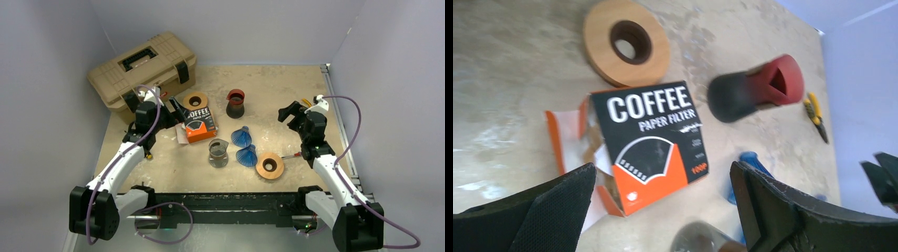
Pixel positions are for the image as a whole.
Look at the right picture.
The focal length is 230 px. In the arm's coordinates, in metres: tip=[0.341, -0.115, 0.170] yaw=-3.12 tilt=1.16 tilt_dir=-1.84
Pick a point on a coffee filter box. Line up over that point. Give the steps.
Coffee filter box: pixel (655, 137)
Spot straight below the gripper: (614, 170)
Error right in the image ~ 0.046 m
Error up in the image ~ 0.039 m
Image right, in the arm's axes = (cos(yaw), sin(yaw)) = (cos(-3.12), sin(-3.12)) = (-1.000, -0.022)
Image up, in the arm's axes = (-sin(yaw), cos(yaw)) = (0.022, -1.000)
Move = error right * image right + error up * image up = 0.046 * (-1.000, -0.022) + 0.039 * (0.022, -1.000) = (-0.045, -0.040) m
Target = tip + move = (0.341, -0.115) + (-0.045, -0.040) = (0.296, -0.155) m
Distance to move = sqrt((-0.045)**2 + (-0.040)**2) = 0.060 m
Already lined up (within 0.02 m)? 0.060 >= 0.02, so no
